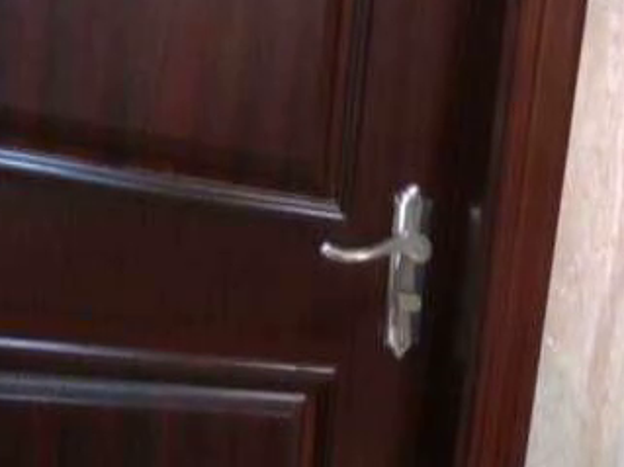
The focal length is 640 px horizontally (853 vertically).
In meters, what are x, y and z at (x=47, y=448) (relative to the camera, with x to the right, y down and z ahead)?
(-0.279, 0.177, 0.743)

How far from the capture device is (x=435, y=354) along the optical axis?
742mm

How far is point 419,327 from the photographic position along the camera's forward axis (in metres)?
0.752

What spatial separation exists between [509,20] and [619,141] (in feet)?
0.535

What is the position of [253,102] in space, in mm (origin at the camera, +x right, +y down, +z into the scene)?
(-57, -102, 715)

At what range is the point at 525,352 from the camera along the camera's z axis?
0.658 metres

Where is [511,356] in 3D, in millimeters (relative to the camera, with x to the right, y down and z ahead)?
(215, 99, 658)

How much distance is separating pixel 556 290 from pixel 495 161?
5.33 inches

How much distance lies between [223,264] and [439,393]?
26.8 cm

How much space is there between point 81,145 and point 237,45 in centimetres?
17.4

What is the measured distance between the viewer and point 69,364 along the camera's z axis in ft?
2.416

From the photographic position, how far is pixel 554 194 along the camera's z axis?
0.645 m

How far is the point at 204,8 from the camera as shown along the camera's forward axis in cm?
70.6

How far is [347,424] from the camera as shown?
756mm

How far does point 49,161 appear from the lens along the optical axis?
71.4 cm

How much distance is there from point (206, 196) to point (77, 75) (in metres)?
0.147

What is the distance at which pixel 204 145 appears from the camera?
0.718 meters

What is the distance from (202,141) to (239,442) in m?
0.256
